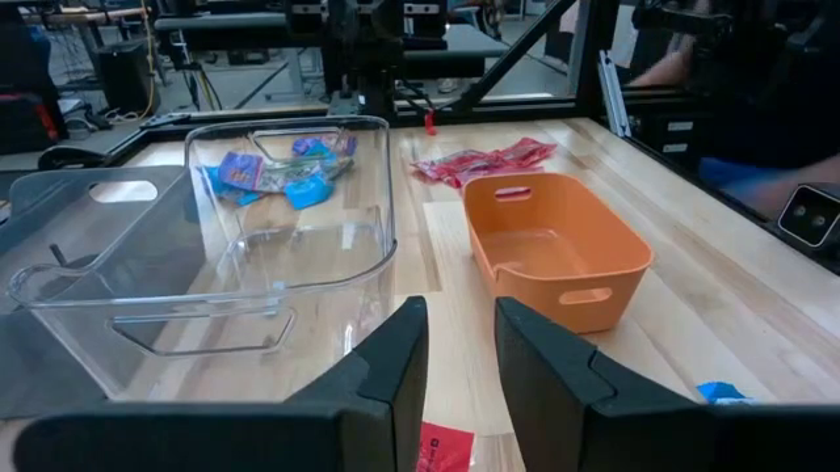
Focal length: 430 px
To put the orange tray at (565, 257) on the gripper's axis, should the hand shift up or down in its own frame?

It's down.

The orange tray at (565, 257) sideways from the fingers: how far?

For the orange tray: 4.3 inches to the right.

